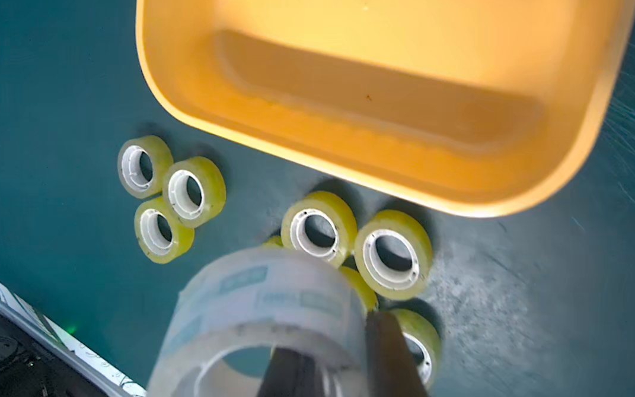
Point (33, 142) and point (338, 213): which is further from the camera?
point (33, 142)

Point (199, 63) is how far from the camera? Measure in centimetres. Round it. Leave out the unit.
25

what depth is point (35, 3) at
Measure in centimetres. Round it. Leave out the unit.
35

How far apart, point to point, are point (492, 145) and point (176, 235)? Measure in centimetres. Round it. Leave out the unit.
24

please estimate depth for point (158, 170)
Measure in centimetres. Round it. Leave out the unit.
32

